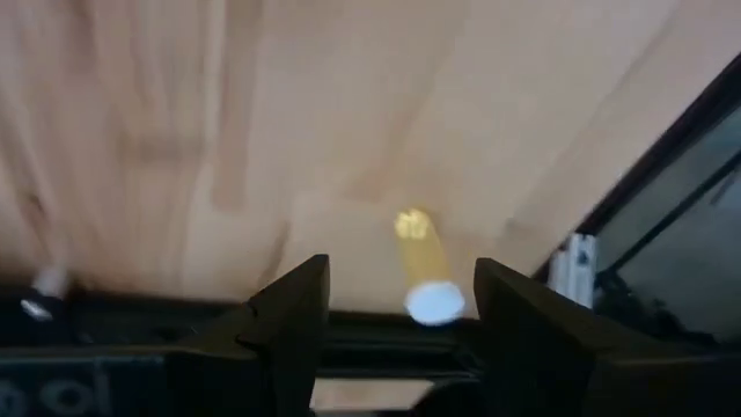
Question: Quick one: depth of the yellow pill vial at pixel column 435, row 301?
A) 118mm B) 284mm C) 439mm D) 183mm
Answer: D) 183mm

Question: Vertically, in the gripper's view, how far is the yellow pill vial from the jaws' center line?
A) 48mm down B) 48mm up
Answer: A) 48mm down

Question: If I wanted my jaws lined up with the yellow pill vial, how far would I slide sideways?
A) 20mm to the right B) 20mm to the left
Answer: A) 20mm to the right

